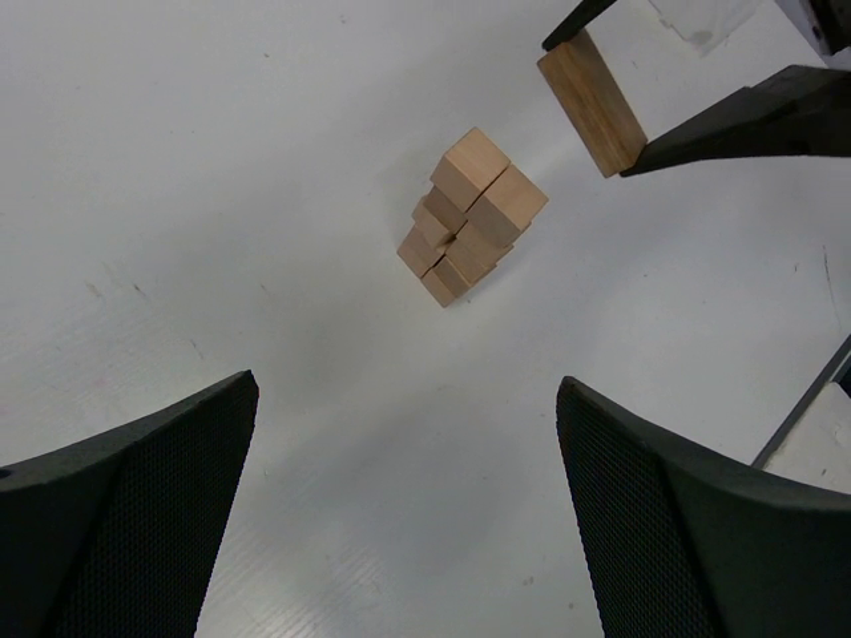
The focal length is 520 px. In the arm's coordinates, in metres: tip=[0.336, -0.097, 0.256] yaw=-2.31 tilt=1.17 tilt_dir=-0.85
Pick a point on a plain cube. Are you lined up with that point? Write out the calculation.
Plain cube: pixel (474, 162)
Going straight down, the gripper lands at: (331, 434)
Gap right in the picture ≈ 0.058 m
Gap up in the picture ≈ 0.144 m
Picture right, in the arm's axes = (cos(yaw), sin(yaw)) = (cos(-2.31), sin(-2.31)) = (-0.674, -0.739)
Picture up, in the arm's axes = (-sin(yaw), cos(yaw)) = (0.739, -0.674)
Move = gap right × picture right + gap up × picture up = 0.058 × (-0.674, -0.739) + 0.144 × (0.739, -0.674) = (0.067, -0.140) m
Goal = tip + move = (0.336, -0.097) + (0.067, -0.140) = (0.403, -0.237) m
Distance to move = √(0.067² + (-0.140)²) = 0.155 m
Lined up (within 0.02 m)? 0.155 ≥ 0.02, so no
